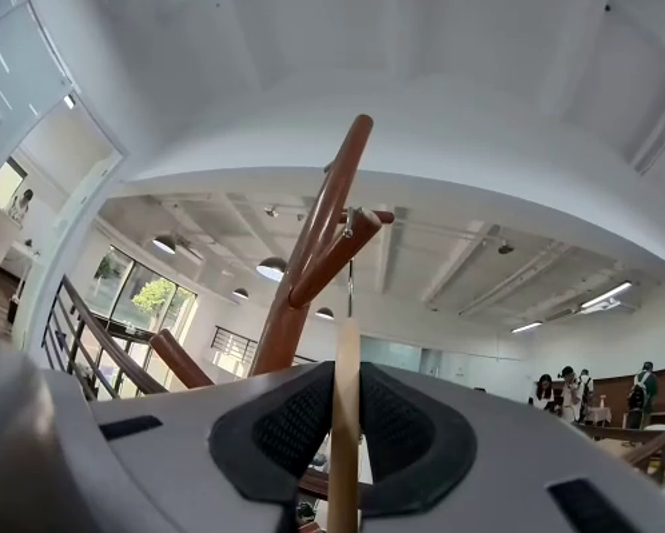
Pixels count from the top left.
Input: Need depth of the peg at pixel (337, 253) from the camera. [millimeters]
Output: ~150 millimeters
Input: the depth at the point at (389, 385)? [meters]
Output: ~0.082 meters
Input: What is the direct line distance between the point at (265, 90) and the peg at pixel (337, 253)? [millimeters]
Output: ~2323 millimeters
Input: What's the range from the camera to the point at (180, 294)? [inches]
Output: ~251.1 inches
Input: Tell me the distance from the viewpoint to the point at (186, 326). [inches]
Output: ~243.1 inches
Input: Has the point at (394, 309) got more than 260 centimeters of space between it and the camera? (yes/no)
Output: yes
